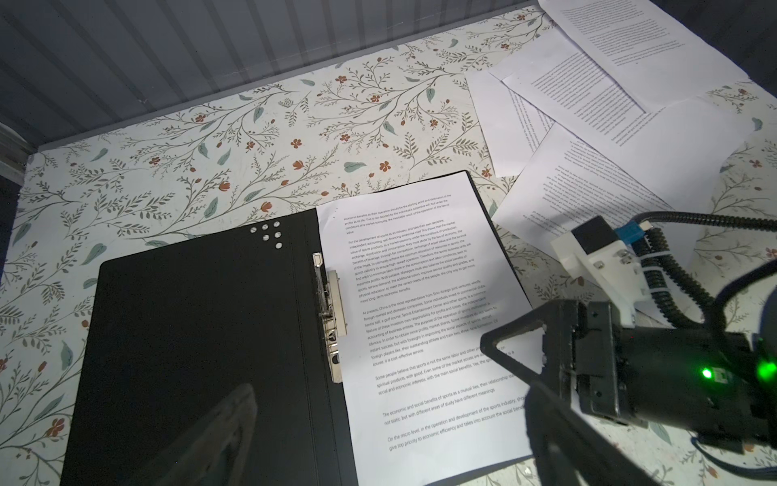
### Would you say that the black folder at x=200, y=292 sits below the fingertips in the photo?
no

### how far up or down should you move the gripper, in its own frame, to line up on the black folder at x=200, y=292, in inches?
down 4.2 inches

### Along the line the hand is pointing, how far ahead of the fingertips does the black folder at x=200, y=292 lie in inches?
approximately 8.1 inches

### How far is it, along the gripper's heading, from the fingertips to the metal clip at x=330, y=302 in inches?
approximately 7.4 inches

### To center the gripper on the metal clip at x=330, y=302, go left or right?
left

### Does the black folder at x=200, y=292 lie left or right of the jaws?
left

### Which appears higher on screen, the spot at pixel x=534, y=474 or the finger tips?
the finger tips

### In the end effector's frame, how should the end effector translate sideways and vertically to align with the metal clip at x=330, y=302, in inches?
left 2.5 inches, down 4.2 inches

